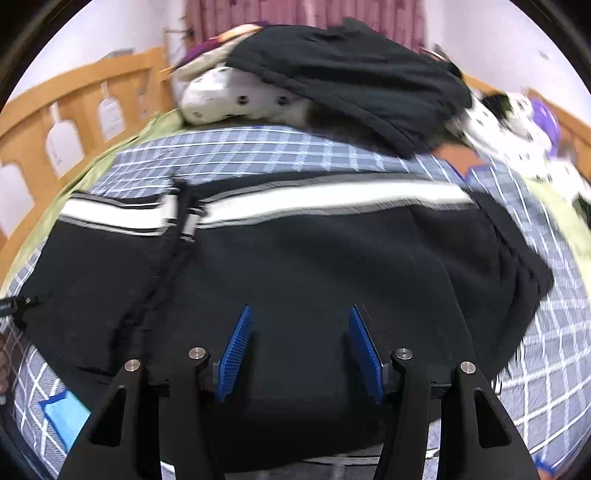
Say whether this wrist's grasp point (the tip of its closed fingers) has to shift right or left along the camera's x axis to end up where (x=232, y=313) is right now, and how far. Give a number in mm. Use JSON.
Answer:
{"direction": "left", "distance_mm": 47}

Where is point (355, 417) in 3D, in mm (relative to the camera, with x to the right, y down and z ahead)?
(30, 90, 98)

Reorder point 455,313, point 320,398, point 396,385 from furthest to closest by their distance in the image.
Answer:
point 455,313 → point 320,398 → point 396,385

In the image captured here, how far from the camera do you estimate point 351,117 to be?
1.115 feet

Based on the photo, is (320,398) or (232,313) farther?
(232,313)

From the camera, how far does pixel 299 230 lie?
0.196m

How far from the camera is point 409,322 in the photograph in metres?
0.136

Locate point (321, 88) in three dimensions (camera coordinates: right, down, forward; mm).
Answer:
(40, -302, 341)

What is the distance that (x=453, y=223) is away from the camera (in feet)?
0.607

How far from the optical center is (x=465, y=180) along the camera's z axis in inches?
12.55

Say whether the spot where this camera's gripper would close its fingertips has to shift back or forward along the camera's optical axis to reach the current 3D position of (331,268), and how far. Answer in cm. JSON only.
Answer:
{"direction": "forward", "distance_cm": 3.9}

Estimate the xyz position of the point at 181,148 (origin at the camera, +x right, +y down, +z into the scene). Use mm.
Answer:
(-258, -226, 413)

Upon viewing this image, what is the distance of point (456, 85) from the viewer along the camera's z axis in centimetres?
29.7

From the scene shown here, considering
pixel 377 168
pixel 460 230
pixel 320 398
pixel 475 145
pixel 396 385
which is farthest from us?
pixel 475 145

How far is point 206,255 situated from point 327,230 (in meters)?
0.107

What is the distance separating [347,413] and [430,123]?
451 millimetres

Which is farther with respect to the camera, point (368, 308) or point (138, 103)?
point (138, 103)

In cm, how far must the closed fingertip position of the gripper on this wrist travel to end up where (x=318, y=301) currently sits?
2.7

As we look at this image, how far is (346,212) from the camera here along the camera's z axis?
8.13 inches

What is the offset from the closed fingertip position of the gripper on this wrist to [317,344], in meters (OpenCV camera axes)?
(0.010, 0.020, 0.003)

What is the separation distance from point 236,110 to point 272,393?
579 mm

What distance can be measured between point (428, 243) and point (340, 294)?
94mm

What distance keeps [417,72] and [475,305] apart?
0.436m

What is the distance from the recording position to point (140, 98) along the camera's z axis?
2.120 feet

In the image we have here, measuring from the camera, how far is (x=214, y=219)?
0.733 ft
